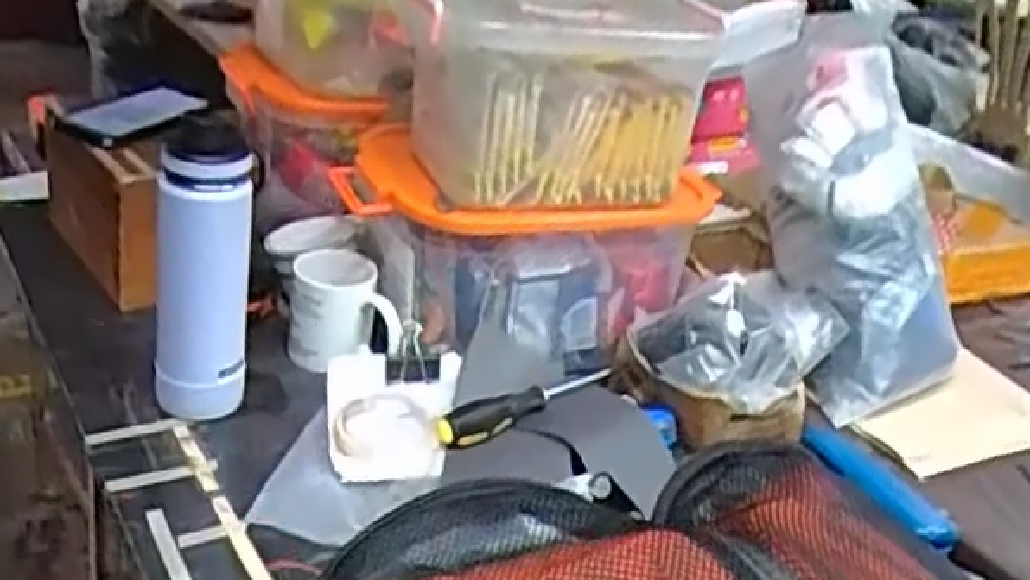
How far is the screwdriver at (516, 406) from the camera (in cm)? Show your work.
Edge pixels: (439, 442), (609, 368)
Real size parallel to the image plane ≈ 17.1 cm
Apparent size = sqrt((609 - 439)^2 + (442 - 368)^2) = 185 px
Focal length ≈ 1090 px
Distance = focal length * real size / apparent size = 1090 * 17.1 / 185 = 100.8 cm
